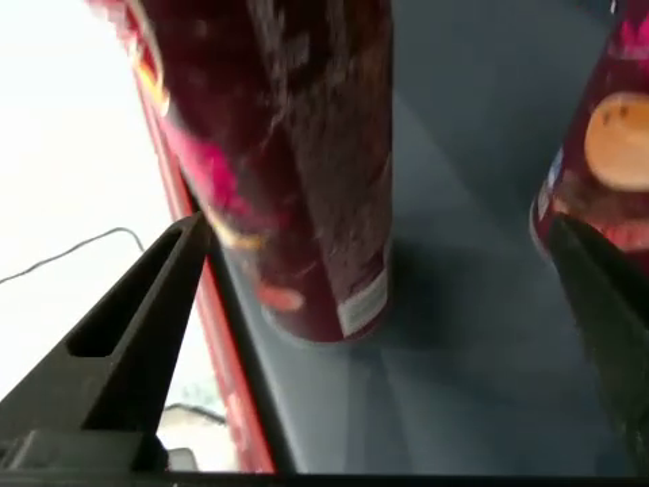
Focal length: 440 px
### Is the spot at pixel 448,94 farther from the camera than the spot at pixel 313,56, or is it the other way around?
the spot at pixel 448,94

### What is the true 3D distance from the spot at pixel 640,94 to the spot at pixel 313,56? No need to be exact.
about 4 in

### need distance the spot at pixel 223,355 to the spot at pixel 448,94
No need to be exact.
about 8 in

### is the spot at pixel 317,372 closer than 3 in to the camera
no

### is the camera less than 3 in away from the spot at pixel 223,355
no

### Say how far the spot at pixel 614,102 is from the spot at pixel 317,372. No need to be exact.
about 6 in

### Report the depth value at the spot at pixel 640,94. No need to be exact.
about 5 in

### From the viewpoint of this shot, is the spot at pixel 414,69 under 4.7 in away?
no

